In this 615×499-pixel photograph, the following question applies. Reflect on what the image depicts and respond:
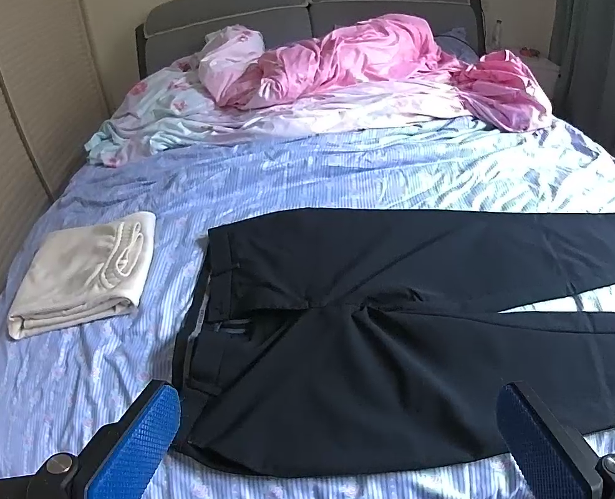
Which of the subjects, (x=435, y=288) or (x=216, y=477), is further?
(x=435, y=288)

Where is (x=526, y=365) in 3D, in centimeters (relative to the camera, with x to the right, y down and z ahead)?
(30.8, 16.1, 46.0)

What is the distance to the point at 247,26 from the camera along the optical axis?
165.4 centimetres

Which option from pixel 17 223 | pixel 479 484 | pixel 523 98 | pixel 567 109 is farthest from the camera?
pixel 567 109

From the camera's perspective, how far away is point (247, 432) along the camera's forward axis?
427 millimetres

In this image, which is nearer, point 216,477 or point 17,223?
point 216,477

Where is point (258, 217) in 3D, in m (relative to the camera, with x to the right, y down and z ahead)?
(-0.091, -0.059, 0.708)

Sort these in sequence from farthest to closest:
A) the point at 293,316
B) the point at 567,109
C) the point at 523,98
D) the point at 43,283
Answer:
the point at 567,109, the point at 523,98, the point at 43,283, the point at 293,316

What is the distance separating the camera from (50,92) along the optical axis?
150.5 cm

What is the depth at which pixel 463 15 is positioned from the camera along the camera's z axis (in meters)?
1.625

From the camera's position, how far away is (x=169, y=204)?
0.787m

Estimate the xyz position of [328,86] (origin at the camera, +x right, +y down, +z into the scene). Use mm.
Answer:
(52, -456, 1006)

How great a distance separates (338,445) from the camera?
16.41 inches

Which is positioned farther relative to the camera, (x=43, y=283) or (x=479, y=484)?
(x=43, y=283)

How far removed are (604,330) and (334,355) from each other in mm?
445

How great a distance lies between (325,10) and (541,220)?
156.2 centimetres

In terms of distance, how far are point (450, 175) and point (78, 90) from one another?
2020mm

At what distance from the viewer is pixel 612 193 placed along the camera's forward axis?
0.699 m

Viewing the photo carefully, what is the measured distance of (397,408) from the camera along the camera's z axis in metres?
0.440

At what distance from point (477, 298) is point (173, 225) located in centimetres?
58.7

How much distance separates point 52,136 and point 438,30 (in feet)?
6.554

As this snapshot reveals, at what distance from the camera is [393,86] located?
3.199ft

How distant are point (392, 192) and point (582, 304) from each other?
42.6cm
